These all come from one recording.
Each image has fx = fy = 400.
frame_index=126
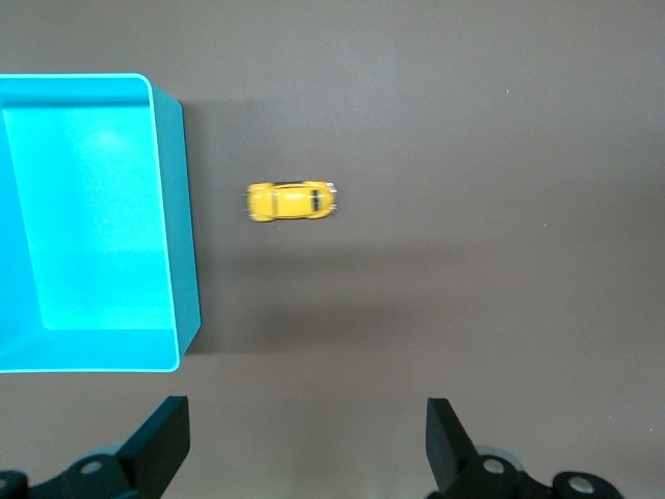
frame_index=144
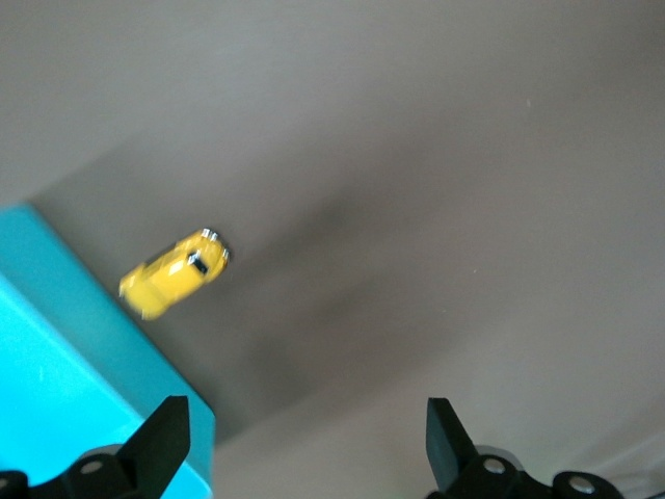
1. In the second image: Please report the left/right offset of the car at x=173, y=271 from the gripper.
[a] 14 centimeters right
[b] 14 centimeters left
[b] 14 centimeters left
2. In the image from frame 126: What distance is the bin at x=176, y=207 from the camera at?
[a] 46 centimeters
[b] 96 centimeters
[a] 46 centimeters
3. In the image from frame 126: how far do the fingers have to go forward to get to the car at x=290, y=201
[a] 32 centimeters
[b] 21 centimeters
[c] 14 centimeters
[a] 32 centimeters
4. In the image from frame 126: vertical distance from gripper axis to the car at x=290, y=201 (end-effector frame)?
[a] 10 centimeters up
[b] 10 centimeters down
[a] 10 centimeters up
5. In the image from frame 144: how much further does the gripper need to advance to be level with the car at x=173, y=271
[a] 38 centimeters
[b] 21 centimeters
[b] 21 centimeters
